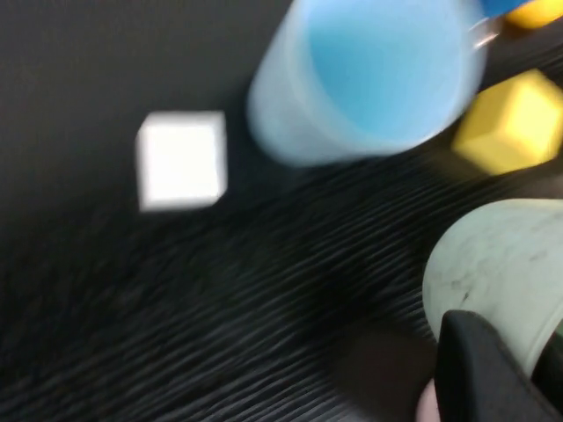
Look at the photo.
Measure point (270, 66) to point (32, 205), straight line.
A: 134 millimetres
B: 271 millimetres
A: 134 millimetres

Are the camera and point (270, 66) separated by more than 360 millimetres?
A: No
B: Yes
A: No

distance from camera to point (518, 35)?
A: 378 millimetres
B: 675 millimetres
A: 378 millimetres

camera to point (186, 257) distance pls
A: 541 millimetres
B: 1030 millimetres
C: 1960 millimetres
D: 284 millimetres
D: 284 millimetres

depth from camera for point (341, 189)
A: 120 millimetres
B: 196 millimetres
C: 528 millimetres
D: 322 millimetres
D: 322 millimetres

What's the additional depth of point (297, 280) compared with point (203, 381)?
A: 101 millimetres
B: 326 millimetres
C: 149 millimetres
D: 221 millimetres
D: 221 millimetres

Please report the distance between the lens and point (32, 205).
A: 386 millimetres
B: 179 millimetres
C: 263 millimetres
C: 263 millimetres

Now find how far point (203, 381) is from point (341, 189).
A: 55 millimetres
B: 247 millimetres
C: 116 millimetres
B: 247 millimetres

